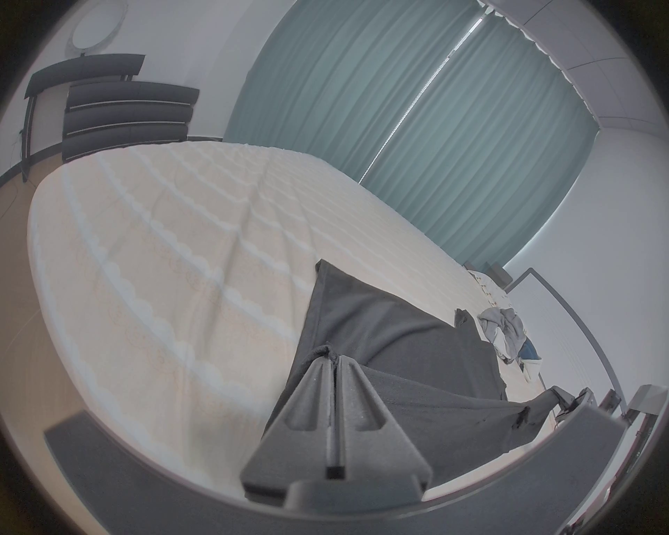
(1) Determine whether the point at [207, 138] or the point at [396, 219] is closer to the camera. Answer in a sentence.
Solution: The point at [396, 219] is closer to the camera.
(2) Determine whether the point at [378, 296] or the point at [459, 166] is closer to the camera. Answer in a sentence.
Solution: The point at [378, 296] is closer to the camera.
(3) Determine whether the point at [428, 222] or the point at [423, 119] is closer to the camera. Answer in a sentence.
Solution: The point at [423, 119] is closer to the camera.
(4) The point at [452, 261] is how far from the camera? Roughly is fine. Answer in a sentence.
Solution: That's 119 centimeters.
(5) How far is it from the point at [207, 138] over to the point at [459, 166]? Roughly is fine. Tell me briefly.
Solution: Around 259 centimeters, point to point.
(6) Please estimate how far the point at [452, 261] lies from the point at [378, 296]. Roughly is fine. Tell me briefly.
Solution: Best guess: 120 centimeters.
